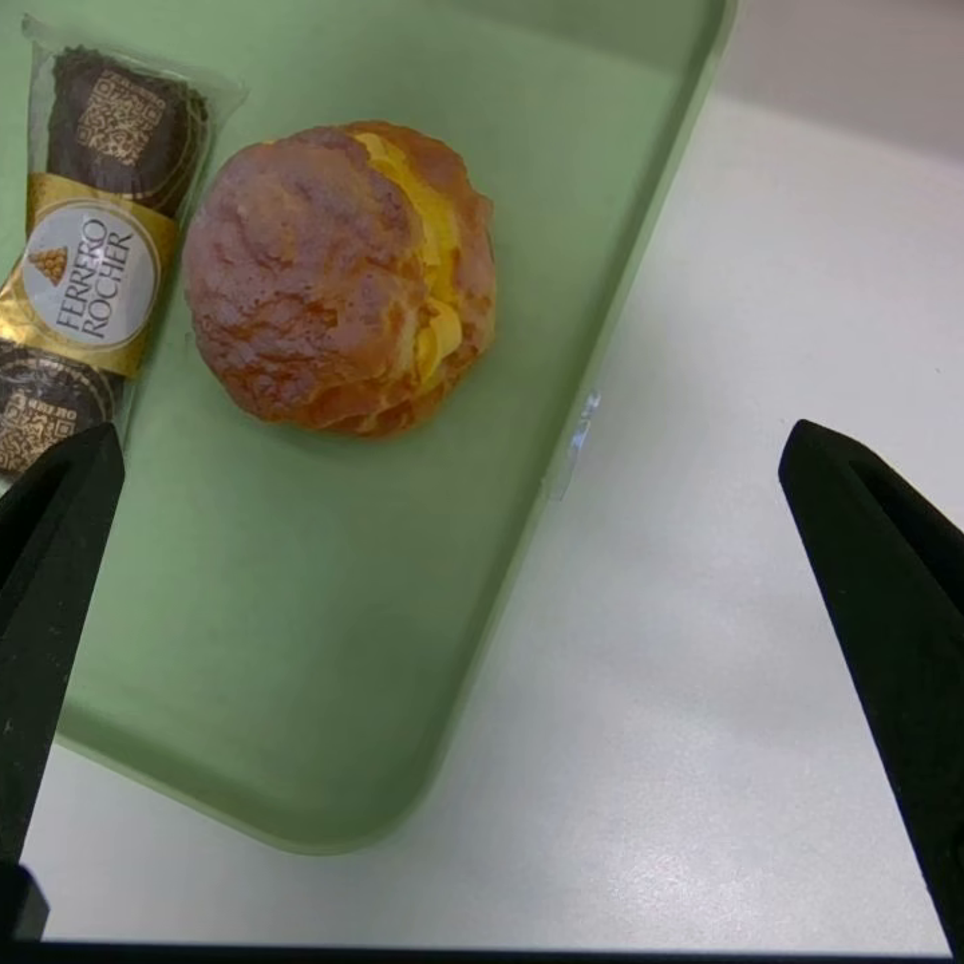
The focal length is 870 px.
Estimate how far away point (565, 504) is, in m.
0.23
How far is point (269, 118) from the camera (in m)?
0.24
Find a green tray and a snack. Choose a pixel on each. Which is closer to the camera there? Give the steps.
Green tray: pixel (309, 560), depth ~ 23.8 cm
Snack: pixel (340, 272), depth ~ 18.3 cm
Depths: 18.3 < 23.8
Closer to the camera: snack
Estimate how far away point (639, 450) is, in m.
0.23
